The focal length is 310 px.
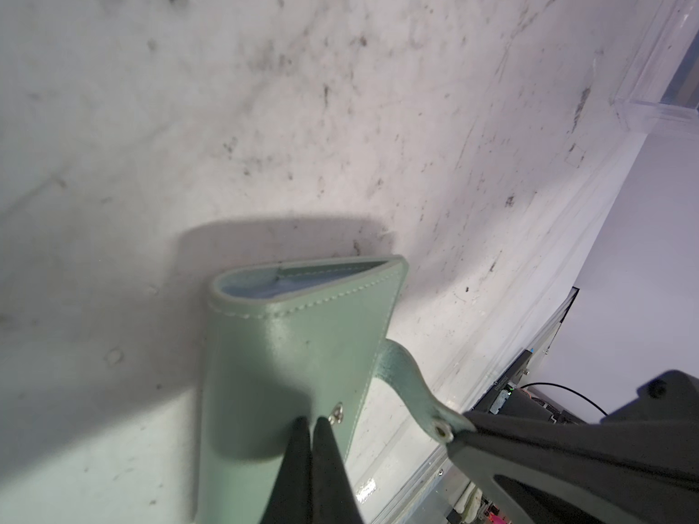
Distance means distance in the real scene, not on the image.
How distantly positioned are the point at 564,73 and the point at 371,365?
180 millimetres

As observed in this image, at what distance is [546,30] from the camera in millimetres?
146

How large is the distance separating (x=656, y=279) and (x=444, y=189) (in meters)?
0.653

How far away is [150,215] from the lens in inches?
2.40

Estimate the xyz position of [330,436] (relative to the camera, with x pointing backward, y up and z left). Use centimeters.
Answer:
(-8.3, -4.4, 0.6)

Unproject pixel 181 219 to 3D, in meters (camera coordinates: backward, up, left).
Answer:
(-0.066, 0.009, 0.038)

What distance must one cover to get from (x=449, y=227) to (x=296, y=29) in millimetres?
113

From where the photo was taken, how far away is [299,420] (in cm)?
9.0

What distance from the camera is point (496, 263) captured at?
0.231 meters

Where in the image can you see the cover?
(284, 352)

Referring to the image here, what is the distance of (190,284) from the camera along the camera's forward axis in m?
0.074

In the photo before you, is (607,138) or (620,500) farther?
(607,138)

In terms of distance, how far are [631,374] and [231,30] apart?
86.4cm

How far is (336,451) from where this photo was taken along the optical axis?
0.257 ft

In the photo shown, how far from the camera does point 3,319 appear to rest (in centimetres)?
5.0

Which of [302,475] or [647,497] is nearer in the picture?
[302,475]

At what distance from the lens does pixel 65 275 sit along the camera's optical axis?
0.179 feet

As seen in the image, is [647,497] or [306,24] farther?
[647,497]
